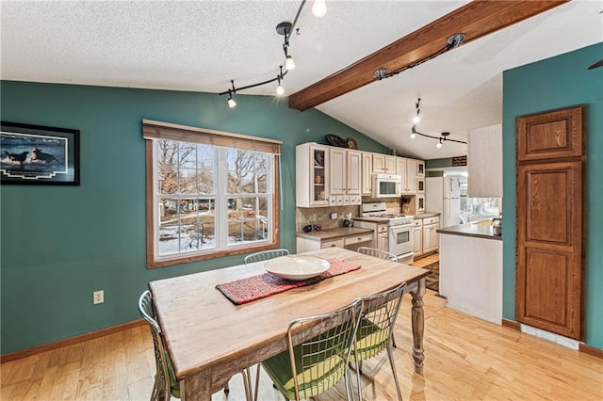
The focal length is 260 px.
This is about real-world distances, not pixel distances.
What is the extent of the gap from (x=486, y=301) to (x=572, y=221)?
3.71ft

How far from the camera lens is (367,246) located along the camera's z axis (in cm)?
436

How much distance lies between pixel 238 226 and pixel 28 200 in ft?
6.50

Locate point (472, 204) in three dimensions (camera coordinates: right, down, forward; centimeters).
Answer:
(465, 12, 694)

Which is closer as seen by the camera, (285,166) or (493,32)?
(493,32)

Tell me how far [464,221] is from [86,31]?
7.91 metres

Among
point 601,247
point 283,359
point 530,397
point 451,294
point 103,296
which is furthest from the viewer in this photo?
point 451,294

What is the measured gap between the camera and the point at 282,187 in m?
3.78

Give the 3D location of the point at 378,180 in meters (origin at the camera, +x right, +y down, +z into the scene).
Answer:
(1.41, -0.37, 4.70)

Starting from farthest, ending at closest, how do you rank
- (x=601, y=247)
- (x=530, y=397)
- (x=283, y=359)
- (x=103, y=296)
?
(x=103, y=296) → (x=601, y=247) → (x=530, y=397) → (x=283, y=359)

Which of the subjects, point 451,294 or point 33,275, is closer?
point 33,275

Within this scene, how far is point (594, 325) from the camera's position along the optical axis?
216 cm

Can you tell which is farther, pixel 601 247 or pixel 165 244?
pixel 165 244

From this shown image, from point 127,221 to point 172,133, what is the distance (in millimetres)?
1041

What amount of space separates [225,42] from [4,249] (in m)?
2.47

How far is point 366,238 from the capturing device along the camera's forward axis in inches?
165

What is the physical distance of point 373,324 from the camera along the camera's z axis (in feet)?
5.70

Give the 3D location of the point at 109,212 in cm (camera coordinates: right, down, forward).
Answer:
(-190, 12, 252)

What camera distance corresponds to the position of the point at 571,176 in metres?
2.23

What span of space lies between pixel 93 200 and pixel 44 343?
51.7 inches

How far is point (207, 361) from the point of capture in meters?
0.95

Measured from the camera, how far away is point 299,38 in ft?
6.70

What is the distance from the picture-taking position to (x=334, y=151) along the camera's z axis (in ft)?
13.3
